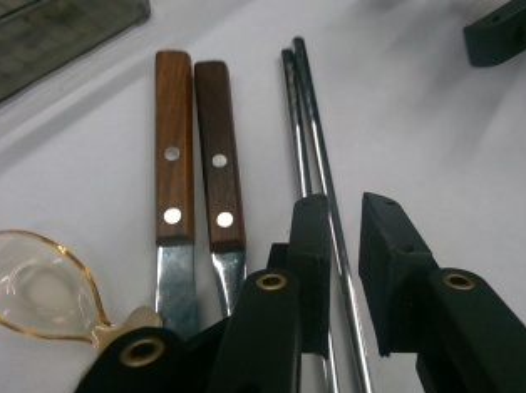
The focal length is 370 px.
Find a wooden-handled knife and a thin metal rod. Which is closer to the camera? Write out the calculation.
Wooden-handled knife: pixel (213, 104), depth ≈ 16.1 cm
Thin metal rod: pixel (300, 49), depth ≈ 19.6 cm
Compare the depths: 16.1 < 19.6
Closer: wooden-handled knife
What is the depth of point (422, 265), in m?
0.072
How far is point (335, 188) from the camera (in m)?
0.161
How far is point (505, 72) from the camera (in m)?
0.216
